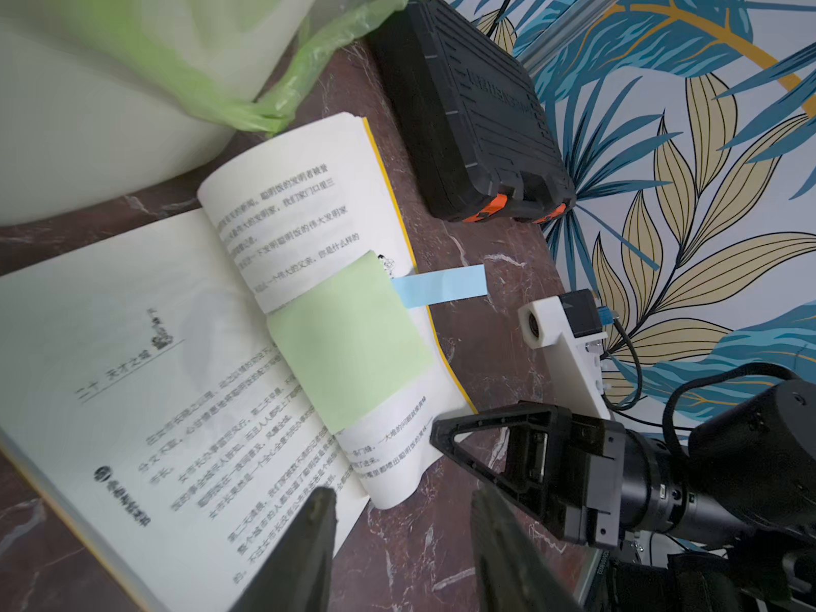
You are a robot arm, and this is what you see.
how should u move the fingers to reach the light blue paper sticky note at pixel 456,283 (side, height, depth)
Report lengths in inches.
right by 1.3 / up by 0.1 / forward by 5.2
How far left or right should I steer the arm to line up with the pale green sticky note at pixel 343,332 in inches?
left by 1.3
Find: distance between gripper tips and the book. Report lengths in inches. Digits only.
6.3
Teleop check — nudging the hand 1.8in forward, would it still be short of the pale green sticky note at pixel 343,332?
yes
